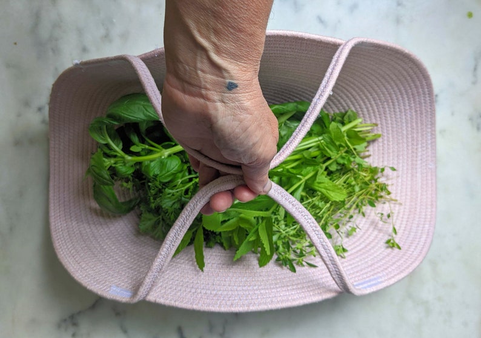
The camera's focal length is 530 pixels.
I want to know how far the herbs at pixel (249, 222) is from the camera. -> about 49.3 cm
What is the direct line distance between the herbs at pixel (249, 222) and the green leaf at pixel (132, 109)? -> about 15.1 cm
